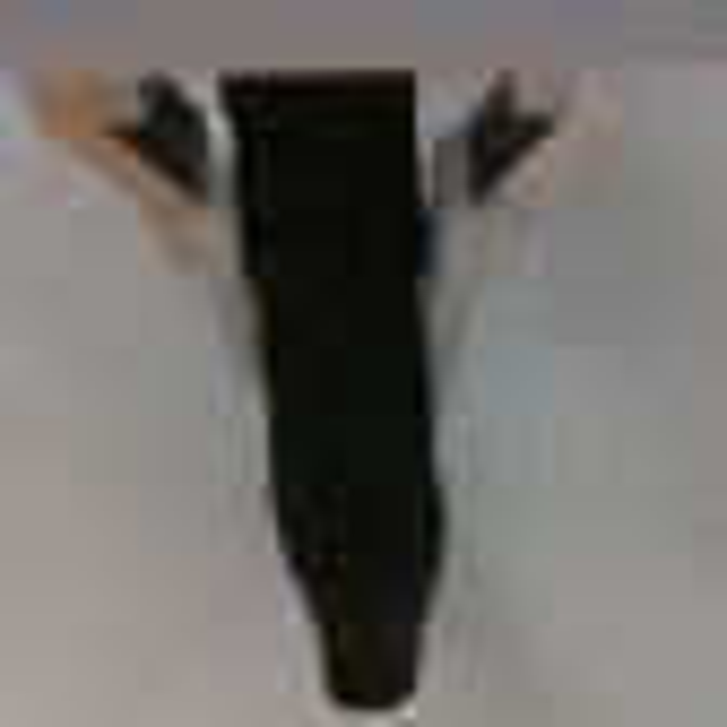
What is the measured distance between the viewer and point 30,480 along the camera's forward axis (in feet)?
1.08

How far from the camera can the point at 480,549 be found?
0.33 meters

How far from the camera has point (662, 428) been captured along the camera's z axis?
333mm

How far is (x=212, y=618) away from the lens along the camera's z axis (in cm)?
33.0

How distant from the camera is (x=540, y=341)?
0.33m

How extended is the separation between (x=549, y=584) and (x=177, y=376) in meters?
0.15

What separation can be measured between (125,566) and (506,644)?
0.461 feet

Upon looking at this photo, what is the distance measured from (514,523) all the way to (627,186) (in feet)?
0.42

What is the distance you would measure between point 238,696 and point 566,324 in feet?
0.59

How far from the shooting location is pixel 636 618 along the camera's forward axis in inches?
13.16

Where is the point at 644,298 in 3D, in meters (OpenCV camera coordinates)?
(0.099, -0.024, 0.331)

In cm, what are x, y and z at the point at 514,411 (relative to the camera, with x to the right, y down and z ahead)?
(5.2, 1.7, 32.9)

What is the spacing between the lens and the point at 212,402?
12.96 inches

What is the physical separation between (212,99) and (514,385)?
14.6cm

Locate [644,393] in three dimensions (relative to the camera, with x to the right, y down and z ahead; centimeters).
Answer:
(9.9, 1.1, 33.2)

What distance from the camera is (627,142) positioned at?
0.33 meters

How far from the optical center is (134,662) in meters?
0.33

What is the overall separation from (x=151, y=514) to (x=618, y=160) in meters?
0.21
